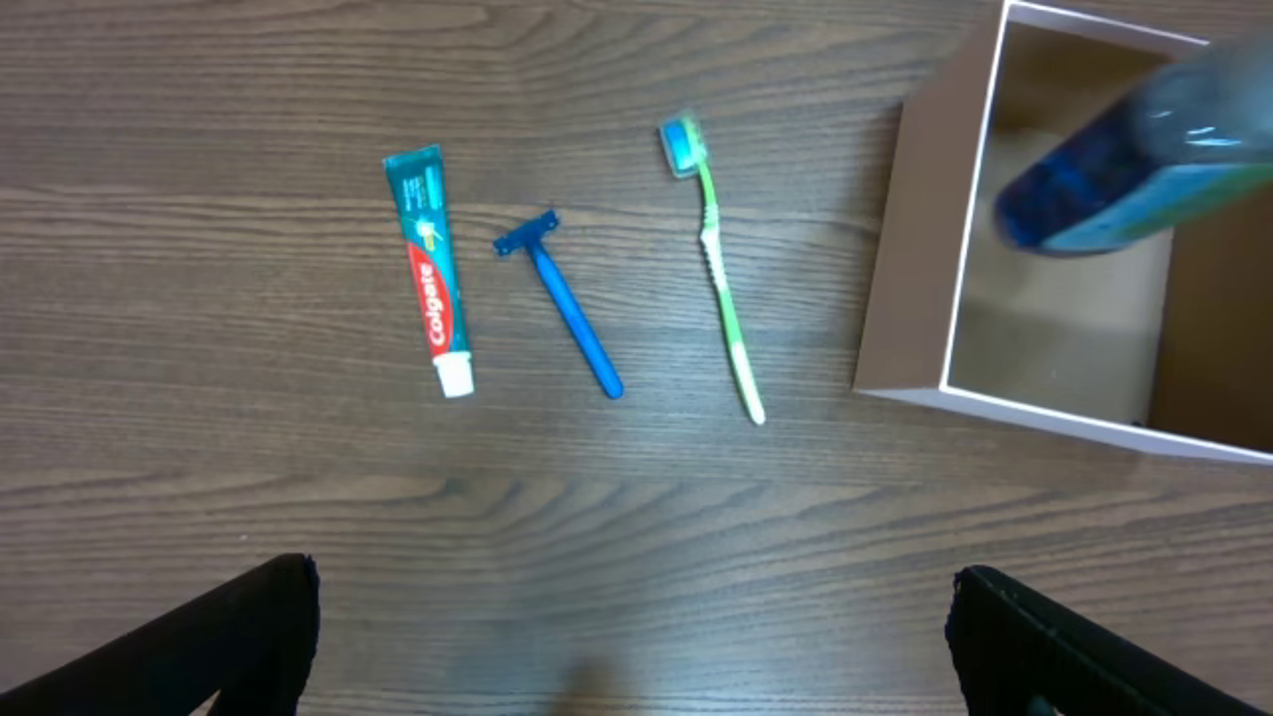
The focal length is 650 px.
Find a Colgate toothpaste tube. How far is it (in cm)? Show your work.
Position in the image: (412, 168)
Opposite edges: (410, 151), (469, 393)
Apparent size = √((469 - 410)² + (393 - 151)²) = 249 px
True size ≈ 14.6 cm
Distance = focal length · true size / apparent size = 650 · 14.6 / 249 = 38.1 cm
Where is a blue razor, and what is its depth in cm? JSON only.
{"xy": [528, 237], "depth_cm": 37.0}
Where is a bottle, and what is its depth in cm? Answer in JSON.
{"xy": [1174, 152], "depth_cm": 22.6}
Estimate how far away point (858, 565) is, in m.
0.377
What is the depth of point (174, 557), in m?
0.360
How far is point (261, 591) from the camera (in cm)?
8.1
